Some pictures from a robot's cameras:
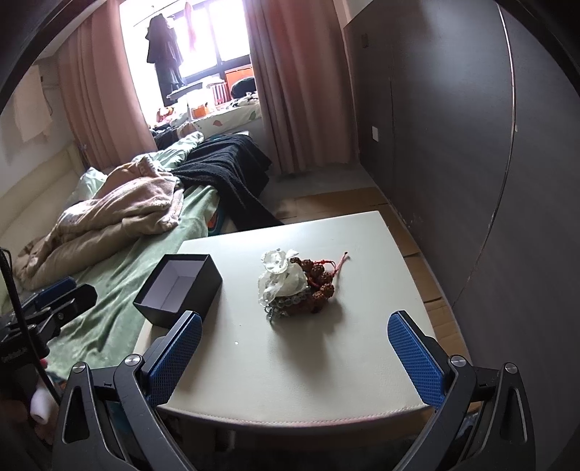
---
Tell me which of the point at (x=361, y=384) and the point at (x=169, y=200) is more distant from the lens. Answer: the point at (x=169, y=200)
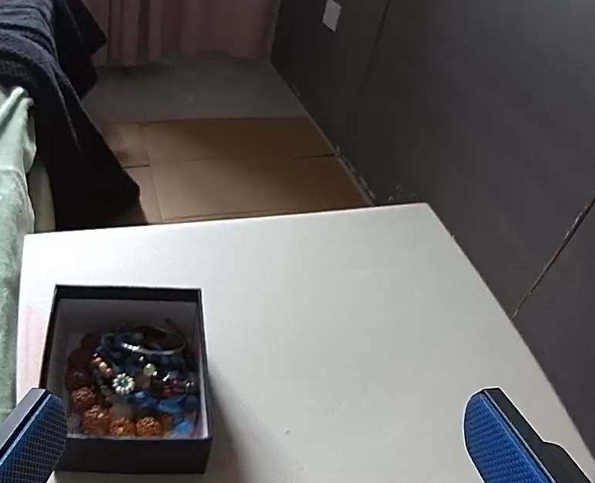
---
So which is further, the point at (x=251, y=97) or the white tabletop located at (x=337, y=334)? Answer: the point at (x=251, y=97)
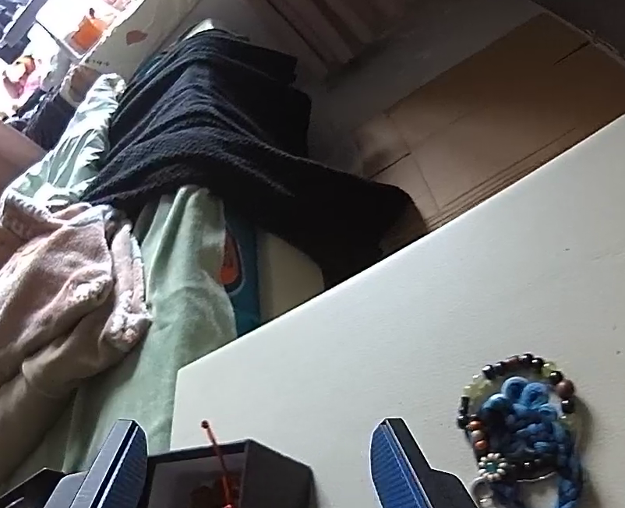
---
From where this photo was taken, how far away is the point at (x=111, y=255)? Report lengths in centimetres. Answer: 61.4 cm
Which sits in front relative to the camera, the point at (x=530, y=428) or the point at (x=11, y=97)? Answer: the point at (x=530, y=428)
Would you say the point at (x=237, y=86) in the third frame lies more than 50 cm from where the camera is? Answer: yes
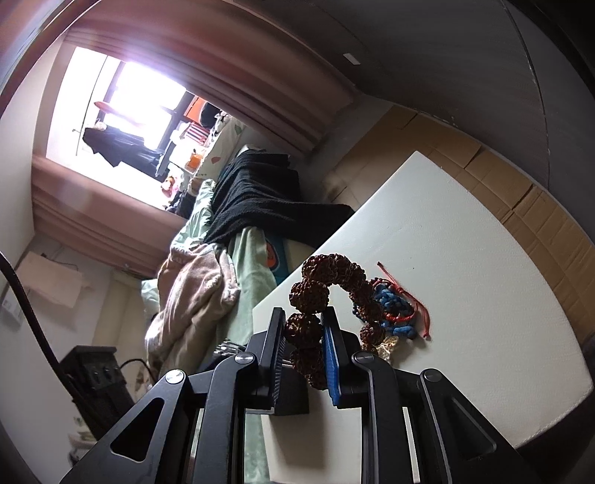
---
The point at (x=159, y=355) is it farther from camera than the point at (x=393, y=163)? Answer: no
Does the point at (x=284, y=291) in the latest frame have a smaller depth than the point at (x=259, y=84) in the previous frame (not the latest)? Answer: yes
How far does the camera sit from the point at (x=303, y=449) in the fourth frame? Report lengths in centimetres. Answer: 23.2 cm
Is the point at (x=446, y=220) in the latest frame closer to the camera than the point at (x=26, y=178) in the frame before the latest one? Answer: yes
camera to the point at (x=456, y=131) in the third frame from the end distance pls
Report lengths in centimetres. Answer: 94.8 cm
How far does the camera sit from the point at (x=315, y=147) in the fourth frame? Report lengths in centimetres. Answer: 154.5 cm
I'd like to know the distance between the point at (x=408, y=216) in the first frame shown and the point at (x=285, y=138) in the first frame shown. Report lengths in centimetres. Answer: 100.9 cm
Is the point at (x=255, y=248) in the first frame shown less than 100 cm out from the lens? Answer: yes
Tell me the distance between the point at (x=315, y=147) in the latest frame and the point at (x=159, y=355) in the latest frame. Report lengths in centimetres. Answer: 159.8 cm
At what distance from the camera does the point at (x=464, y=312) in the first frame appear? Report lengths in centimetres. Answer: 56.4 cm
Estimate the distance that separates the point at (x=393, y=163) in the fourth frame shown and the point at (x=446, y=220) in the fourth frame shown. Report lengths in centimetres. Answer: 83.3 cm
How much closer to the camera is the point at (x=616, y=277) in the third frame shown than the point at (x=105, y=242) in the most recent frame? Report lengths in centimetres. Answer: 144.5 cm
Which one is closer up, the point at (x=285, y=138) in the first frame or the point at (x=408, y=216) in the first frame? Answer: the point at (x=408, y=216) in the first frame
